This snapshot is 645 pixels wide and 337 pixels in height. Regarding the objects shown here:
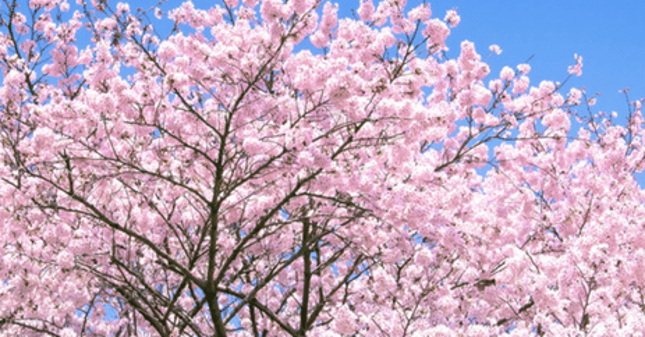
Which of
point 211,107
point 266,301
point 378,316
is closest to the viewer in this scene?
point 378,316

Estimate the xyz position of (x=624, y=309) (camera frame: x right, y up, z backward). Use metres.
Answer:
(3.03, -1.42, -8.00)

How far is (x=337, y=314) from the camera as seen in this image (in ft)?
22.9

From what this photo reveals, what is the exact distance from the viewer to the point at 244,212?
8.04 metres

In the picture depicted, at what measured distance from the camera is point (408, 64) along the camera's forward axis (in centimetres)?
889

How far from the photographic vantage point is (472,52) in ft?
32.9

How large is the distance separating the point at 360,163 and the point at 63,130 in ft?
9.77

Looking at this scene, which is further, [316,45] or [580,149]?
[580,149]

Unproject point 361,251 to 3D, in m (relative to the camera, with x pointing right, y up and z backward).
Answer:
(0.41, -0.87, -8.21)

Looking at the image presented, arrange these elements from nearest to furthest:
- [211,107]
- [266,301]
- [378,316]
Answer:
1. [378,316]
2. [211,107]
3. [266,301]

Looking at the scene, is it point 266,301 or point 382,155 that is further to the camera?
point 266,301

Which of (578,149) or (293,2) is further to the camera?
(578,149)

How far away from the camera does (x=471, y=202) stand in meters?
9.13

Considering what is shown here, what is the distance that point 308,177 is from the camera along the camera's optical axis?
712 centimetres

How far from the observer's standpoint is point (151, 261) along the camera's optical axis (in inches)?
360

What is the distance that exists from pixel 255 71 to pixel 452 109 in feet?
10.1

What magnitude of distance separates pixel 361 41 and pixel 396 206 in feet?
6.88

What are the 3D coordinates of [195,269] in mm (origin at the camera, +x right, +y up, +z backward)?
(-1443, -1148, -8737)

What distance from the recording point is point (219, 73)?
7444 mm

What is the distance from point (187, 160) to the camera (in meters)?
7.66

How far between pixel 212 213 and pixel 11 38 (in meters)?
5.30

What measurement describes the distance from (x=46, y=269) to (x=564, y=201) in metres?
7.19

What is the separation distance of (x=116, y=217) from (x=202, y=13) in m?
2.64
